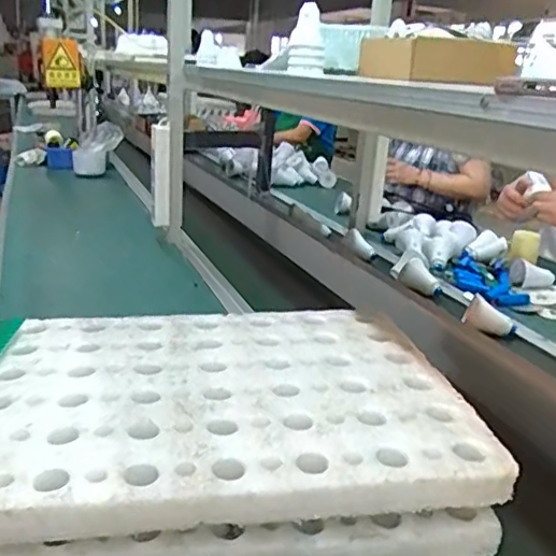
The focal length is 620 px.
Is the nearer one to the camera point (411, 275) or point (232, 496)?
point (232, 496)

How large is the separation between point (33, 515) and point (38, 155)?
238.8cm

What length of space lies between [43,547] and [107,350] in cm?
26.3

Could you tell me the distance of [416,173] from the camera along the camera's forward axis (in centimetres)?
219.0

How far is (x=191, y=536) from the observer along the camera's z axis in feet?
1.66

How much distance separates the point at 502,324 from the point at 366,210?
0.67 m

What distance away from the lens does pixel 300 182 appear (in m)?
2.35

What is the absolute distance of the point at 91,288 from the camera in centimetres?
134.3

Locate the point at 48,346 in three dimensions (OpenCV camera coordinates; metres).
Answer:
(-0.267, 0.080, 0.713)

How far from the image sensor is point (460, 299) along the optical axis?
1.29m

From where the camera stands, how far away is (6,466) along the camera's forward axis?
1.622 feet

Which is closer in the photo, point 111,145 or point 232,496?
point 232,496

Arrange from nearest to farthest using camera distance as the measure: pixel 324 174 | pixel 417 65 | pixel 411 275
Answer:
pixel 417 65, pixel 411 275, pixel 324 174

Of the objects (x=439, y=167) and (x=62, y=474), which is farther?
(x=439, y=167)

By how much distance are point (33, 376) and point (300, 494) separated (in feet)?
1.06

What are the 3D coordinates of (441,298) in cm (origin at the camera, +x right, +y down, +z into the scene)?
(33.0, 4.1, 125.2)

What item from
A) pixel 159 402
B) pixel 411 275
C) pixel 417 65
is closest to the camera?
pixel 159 402

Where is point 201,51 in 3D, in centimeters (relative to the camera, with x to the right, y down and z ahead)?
(-25.7, -76.3, 208.9)

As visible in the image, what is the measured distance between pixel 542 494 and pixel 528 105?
66.0 cm

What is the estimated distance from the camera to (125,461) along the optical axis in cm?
50.8

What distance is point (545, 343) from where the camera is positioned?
3.382 ft

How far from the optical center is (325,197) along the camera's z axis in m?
2.36

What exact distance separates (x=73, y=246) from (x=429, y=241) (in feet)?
2.79
